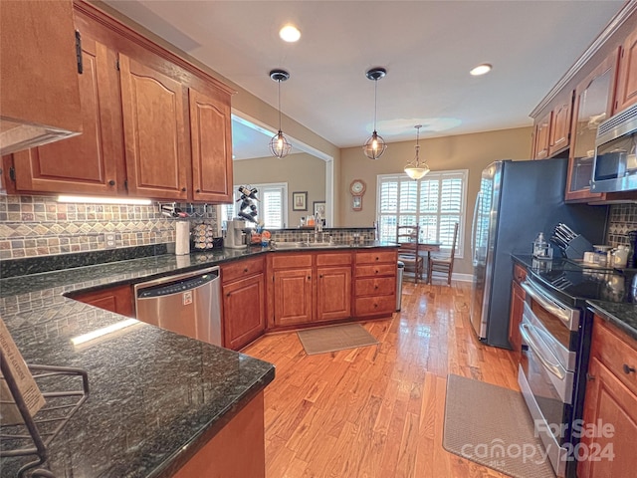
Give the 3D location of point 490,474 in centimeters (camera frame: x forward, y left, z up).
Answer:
(136, -85, -117)

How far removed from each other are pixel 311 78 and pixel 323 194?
3507 millimetres

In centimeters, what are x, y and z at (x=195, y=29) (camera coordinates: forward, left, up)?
(208, 93, 159)

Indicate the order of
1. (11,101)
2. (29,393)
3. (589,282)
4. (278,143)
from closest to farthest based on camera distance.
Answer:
(11,101) → (29,393) → (589,282) → (278,143)

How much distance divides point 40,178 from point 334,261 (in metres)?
2.30

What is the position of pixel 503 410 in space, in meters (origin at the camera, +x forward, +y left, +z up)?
(1.77, -1.20, -1.11)

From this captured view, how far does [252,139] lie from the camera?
5.20 meters

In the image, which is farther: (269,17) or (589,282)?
(269,17)

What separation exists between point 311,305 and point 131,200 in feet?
6.12

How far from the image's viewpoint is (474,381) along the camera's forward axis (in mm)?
2074

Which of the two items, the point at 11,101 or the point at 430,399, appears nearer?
the point at 11,101

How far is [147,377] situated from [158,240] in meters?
2.01

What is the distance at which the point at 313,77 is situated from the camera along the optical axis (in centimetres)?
280

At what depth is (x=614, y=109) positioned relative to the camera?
1.80m

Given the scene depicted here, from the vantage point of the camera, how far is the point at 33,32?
35 centimetres

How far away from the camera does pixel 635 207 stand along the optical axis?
2.07 m

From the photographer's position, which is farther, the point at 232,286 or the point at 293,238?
the point at 293,238

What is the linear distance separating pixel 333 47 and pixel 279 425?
284cm

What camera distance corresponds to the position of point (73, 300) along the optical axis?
121cm

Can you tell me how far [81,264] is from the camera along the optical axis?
1.83m

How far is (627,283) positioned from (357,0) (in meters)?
2.35

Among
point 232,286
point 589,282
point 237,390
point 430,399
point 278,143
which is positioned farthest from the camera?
point 278,143

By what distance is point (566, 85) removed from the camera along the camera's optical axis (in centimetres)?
255
